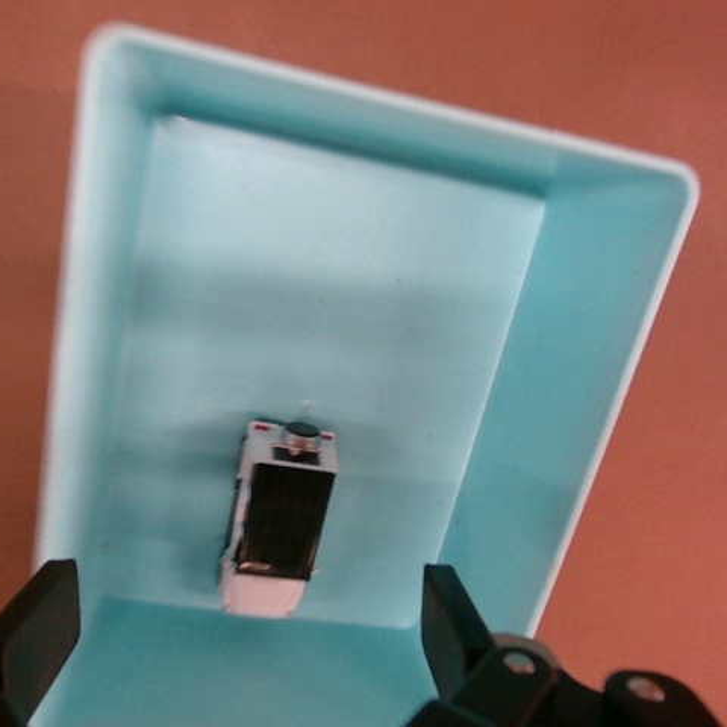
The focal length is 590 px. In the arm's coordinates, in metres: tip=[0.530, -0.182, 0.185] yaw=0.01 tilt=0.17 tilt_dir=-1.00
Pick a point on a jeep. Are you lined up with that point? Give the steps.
Jeep: at (279, 520)
Going straight down, the gripper lands at: (242, 386)
Offset right in the picture ≈ 0.015 m
Offset up in the picture ≈ -0.059 m
Picture right, in the arm's axes = (cos(yaw), sin(yaw)) = (cos(0.01), sin(0.01)) = (1.000, 0.010)
Picture up, in the arm's axes = (-sin(yaw), cos(yaw)) = (-0.010, 1.000)
Move = offset right * picture right + offset up * picture up = 0.015 * (1.000, 0.010) + (-0.059) * (-0.010, 1.000) = (0.016, -0.059) m
Goal = tip + move = (0.530, -0.182) + (0.016, -0.059) = (0.546, -0.241) m
Distance to move = sqrt(0.016^2 + (-0.059)^2) = 0.061 m
Lined up (within 0.02 m)? 0.061 >= 0.02, so no
